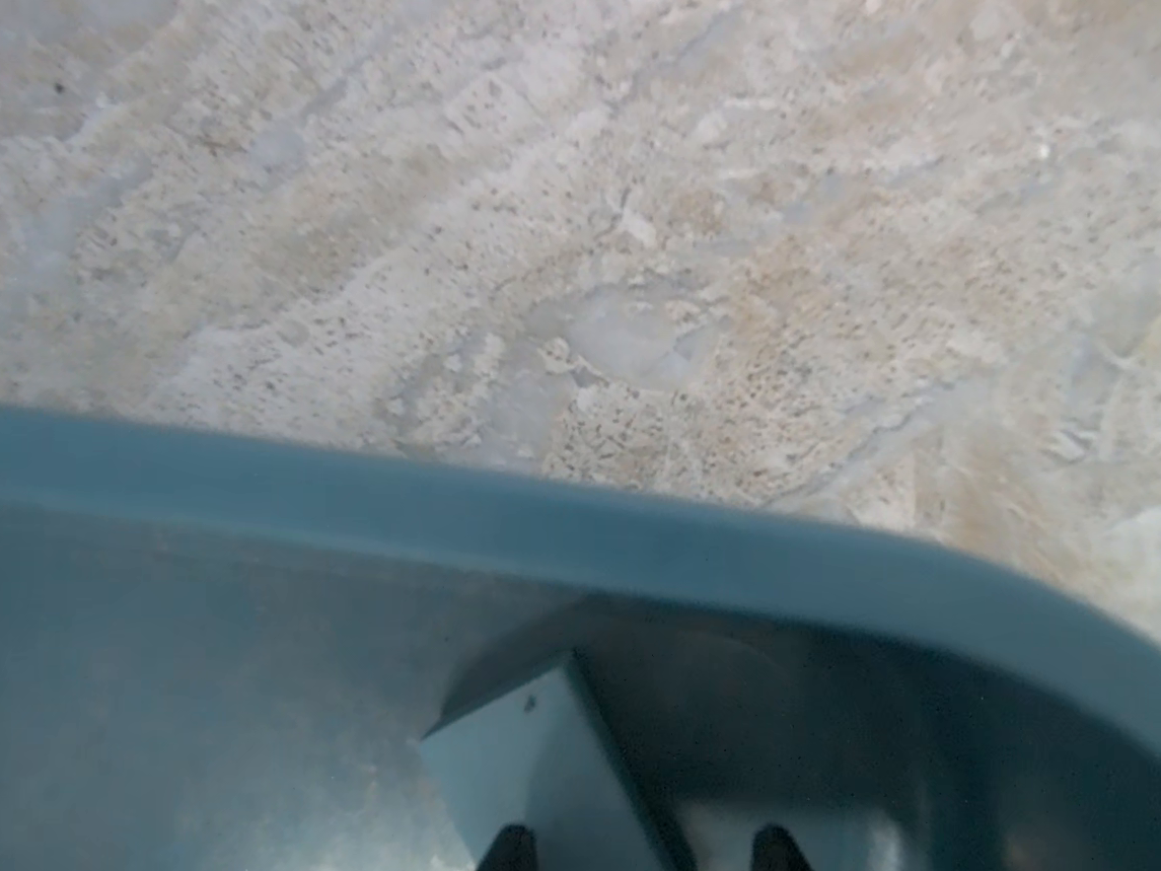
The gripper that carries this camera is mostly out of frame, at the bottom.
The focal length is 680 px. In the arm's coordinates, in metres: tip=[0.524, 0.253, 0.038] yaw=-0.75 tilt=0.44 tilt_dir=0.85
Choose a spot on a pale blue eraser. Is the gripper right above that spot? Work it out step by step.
Pale blue eraser: pixel (497, 763)
Going straight down, the gripper lands at: (654, 855)
Gap right in the picture ≈ -0.023 m
Gap up in the picture ≈ 0.013 m
Picture right, in the arm's axes = (cos(yaw), sin(yaw)) = (cos(-0.75), sin(-0.75)) = (0.732, -0.682)
Picture up, in the arm's axes = (-sin(yaw), cos(yaw)) = (0.682, 0.732)
Move = gap right × picture right + gap up × picture up = -0.023 × (0.732, -0.682) + 0.013 × (0.682, 0.732) = (-0.008, 0.025) m
Target = tip + move = (0.524, 0.253) + (-0.008, 0.025) = (0.516, 0.278) m
Length of the move = √((-0.008)² + 0.025²) = 0.026 m
Lined up (within 0.02 m)? 0.026 ≥ 0.02, so no
